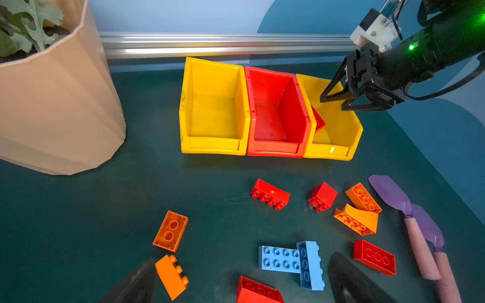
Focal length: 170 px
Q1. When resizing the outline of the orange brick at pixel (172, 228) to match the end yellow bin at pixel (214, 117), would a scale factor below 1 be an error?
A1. yes

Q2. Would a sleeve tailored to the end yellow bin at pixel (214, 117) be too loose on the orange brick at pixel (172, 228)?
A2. yes

